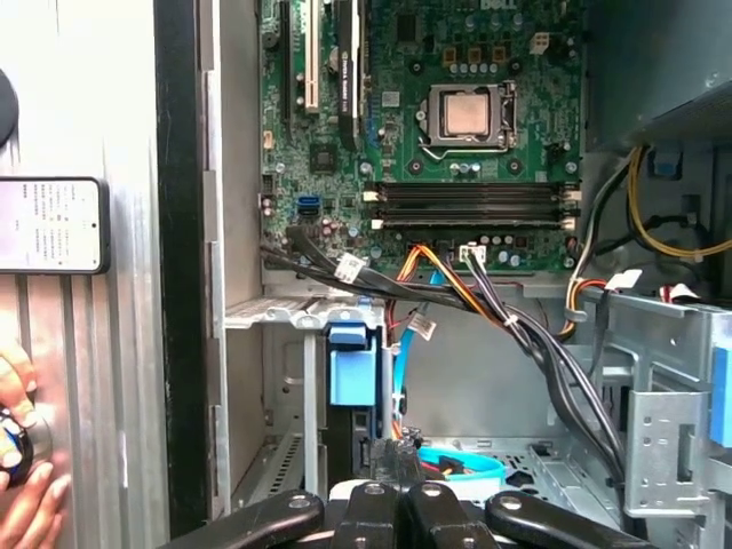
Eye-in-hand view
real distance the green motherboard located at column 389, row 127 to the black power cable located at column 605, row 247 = 0.193 metres
